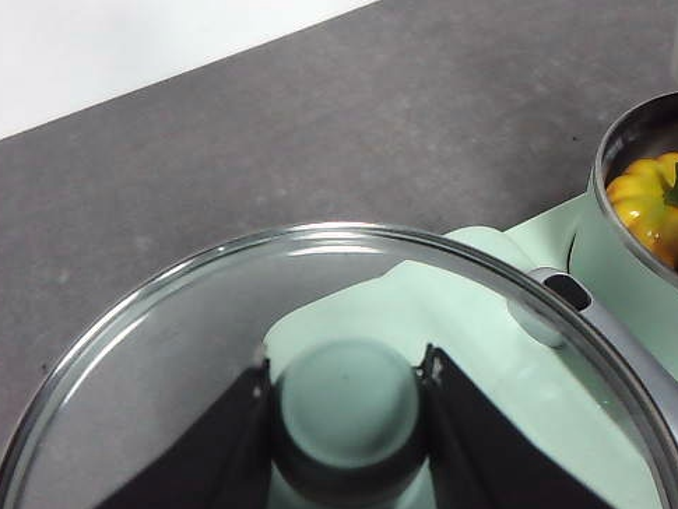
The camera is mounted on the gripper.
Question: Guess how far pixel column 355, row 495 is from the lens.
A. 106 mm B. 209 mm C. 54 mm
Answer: A

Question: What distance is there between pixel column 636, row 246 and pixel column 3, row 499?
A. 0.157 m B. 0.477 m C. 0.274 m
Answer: C

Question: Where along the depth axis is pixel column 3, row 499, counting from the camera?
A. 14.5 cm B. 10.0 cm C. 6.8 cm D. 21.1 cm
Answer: A

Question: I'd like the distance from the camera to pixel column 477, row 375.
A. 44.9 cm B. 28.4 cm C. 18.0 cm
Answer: C

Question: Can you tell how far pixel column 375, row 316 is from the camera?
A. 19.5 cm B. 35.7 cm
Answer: A

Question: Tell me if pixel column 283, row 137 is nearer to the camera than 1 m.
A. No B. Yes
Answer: B

